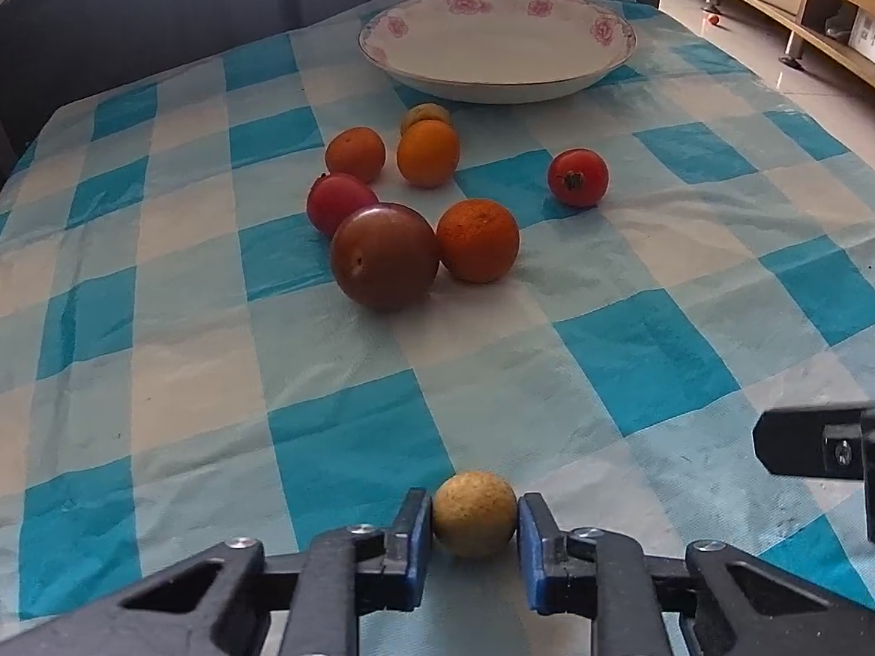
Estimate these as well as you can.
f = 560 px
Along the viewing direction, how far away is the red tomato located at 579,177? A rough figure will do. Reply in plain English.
Depth: 24 cm.
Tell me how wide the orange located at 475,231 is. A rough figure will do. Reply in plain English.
It measures about 3 cm.
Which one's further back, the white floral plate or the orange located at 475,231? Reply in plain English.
The white floral plate, it's more distant.
